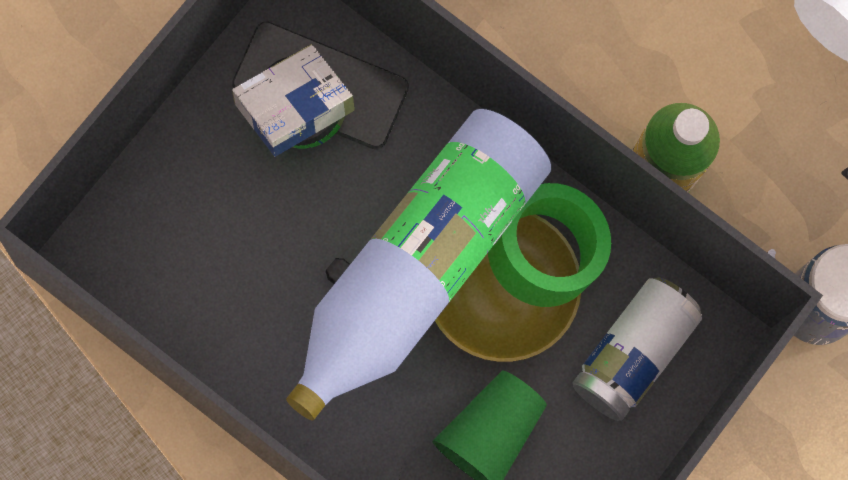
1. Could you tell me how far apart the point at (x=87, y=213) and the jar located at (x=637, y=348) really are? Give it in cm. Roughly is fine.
53
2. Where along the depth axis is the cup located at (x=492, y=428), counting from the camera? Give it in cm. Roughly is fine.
200
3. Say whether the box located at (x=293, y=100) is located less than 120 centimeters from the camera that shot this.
No.
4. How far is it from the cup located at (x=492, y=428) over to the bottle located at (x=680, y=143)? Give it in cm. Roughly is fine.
30
